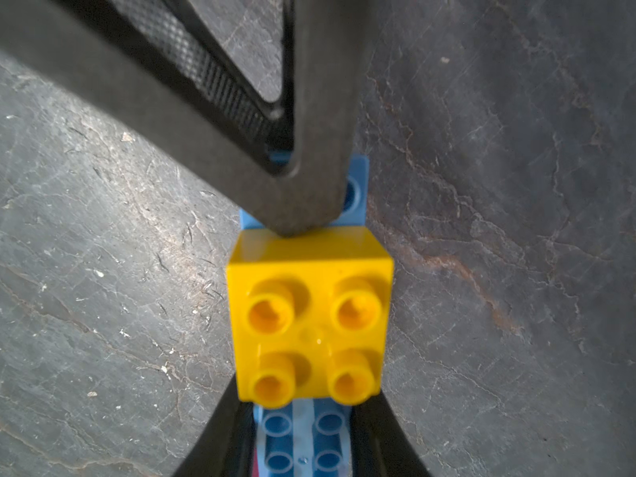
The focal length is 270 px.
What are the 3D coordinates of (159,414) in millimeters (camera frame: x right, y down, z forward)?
(-113, 117, 184)

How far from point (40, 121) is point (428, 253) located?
8.37 inches

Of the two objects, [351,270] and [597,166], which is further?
[597,166]

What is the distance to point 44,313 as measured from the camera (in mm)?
149

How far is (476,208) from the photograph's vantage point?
158 millimetres

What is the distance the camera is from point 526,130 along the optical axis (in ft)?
0.479

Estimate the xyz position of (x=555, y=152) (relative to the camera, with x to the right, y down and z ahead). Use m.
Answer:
(0.125, -0.043, 0.152)

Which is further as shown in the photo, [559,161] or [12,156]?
[559,161]

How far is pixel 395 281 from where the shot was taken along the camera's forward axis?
16.8cm

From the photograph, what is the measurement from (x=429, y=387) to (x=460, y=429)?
0.168 ft

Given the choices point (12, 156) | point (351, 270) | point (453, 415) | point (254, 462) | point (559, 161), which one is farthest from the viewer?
point (453, 415)

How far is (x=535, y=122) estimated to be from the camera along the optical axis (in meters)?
0.145

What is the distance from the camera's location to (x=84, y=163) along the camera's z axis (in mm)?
125

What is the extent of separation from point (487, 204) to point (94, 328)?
0.799 ft

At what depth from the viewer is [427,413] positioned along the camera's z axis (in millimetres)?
209

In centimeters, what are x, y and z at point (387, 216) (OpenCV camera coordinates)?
(3.8, -1.2, 15.3)

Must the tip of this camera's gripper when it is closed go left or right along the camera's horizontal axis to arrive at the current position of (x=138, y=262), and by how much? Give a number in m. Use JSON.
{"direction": "left", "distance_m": 0.096}

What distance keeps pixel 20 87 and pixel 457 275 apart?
0.808ft

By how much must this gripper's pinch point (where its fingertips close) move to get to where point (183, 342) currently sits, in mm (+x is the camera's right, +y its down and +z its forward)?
(-79, 14, 70)

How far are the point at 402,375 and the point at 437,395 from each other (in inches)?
1.31

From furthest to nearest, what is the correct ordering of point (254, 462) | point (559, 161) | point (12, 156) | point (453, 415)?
point (453, 415)
point (559, 161)
point (12, 156)
point (254, 462)

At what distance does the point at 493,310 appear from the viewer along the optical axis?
7.21 inches

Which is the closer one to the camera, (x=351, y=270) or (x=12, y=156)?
(x=351, y=270)

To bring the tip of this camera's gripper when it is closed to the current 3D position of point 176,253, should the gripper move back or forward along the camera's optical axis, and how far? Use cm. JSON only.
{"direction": "forward", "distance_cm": 5.0}

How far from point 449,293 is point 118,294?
0.662 ft

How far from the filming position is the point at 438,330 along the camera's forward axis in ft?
0.604

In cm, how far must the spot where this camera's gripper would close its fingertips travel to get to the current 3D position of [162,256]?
10.3
